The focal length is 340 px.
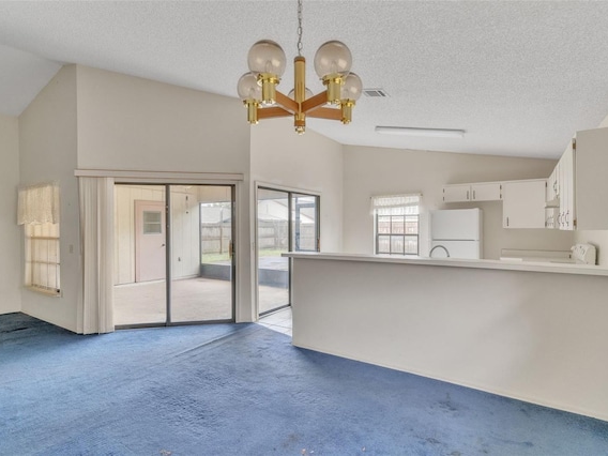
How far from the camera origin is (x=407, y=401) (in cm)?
259

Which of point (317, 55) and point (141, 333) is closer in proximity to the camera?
point (317, 55)

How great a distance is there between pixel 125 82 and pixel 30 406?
3636 millimetres

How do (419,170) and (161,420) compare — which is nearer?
(161,420)

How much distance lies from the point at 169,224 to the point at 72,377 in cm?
208

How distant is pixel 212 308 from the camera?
493cm

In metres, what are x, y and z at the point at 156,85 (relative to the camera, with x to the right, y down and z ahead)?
(-1.91, -1.86, 4.42)

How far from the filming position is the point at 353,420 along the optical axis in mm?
2356

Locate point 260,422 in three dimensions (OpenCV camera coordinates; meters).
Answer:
(-0.30, 1.34, 2.34)

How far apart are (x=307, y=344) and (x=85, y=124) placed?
377cm

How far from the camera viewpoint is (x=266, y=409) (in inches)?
98.5

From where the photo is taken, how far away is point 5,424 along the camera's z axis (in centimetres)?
238

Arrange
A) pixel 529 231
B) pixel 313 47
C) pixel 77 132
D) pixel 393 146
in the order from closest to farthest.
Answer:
pixel 313 47 < pixel 77 132 < pixel 529 231 < pixel 393 146

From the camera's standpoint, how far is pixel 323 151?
624 cm

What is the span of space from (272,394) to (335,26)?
2.82m

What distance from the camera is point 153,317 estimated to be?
185 inches

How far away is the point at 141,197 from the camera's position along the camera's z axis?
4.68 metres

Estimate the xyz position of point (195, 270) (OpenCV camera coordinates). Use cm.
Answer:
(-157, 61, 490)

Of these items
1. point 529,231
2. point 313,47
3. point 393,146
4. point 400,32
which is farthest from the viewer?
point 393,146

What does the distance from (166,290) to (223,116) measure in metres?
2.49

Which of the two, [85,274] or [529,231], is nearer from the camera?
[85,274]

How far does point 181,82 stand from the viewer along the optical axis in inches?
171

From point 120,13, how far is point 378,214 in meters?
5.03
